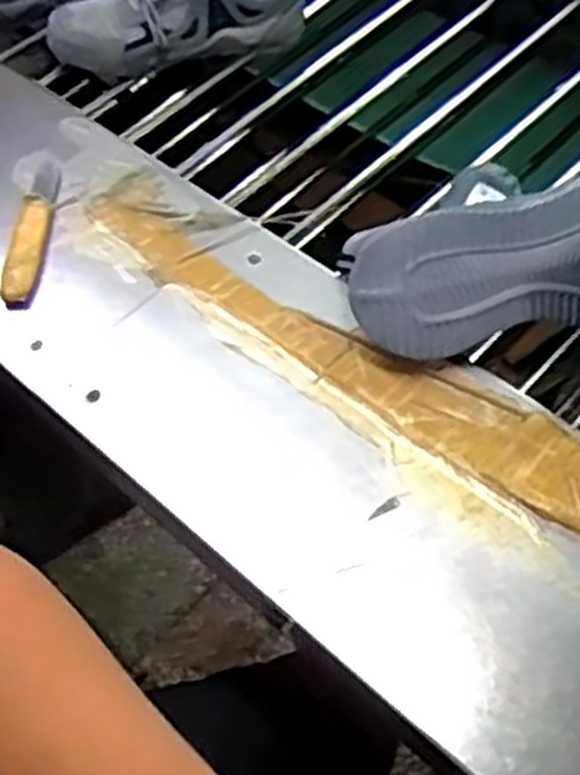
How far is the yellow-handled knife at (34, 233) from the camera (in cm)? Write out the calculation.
Opposite edges: (49, 159), (12, 309)
Physical span across the view ≈ 13.3 cm
Span in pixels = √((49 - 12)² + (309 - 159)²) = 154 px
Focal length ≈ 940 px
Depth = focal length · physical span / span in pixels = 940 · 13.3 / 154 = 81.2 cm
